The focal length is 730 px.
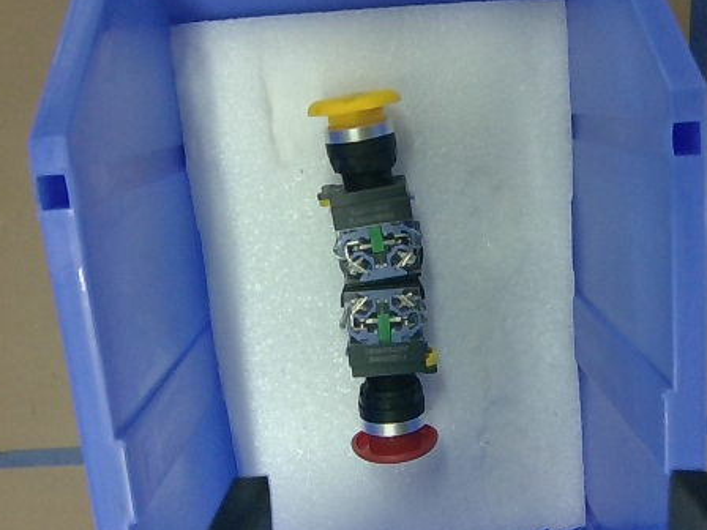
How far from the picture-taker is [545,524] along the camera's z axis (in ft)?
1.166

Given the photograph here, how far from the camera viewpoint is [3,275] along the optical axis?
0.371m

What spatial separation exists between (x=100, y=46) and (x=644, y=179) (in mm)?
186

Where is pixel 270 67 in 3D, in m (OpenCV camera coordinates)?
(-0.036, -0.085, 0.315)

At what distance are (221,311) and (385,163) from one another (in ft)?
0.344

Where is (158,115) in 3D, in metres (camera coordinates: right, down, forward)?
(-0.078, -0.060, 0.298)

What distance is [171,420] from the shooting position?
0.284 m

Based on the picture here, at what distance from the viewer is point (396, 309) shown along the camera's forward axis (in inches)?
12.07

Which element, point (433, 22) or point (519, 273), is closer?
point (433, 22)

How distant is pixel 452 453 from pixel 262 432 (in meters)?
0.089

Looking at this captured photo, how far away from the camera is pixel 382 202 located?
29.6 centimetres

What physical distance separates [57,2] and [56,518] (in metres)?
0.259

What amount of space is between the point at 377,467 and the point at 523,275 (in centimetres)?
11.4

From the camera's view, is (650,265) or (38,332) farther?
(38,332)

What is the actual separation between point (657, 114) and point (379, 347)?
146 mm

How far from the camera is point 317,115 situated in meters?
0.295

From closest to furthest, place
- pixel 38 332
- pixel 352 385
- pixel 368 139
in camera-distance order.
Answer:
pixel 368 139
pixel 352 385
pixel 38 332

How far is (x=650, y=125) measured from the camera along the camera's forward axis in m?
0.224

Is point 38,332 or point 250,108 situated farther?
point 38,332

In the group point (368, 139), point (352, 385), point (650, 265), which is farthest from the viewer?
point (352, 385)

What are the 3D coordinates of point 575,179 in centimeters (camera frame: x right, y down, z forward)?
(9.8, -3.8, 31.6)

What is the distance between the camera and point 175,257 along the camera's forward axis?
0.307 meters

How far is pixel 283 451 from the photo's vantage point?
0.350m
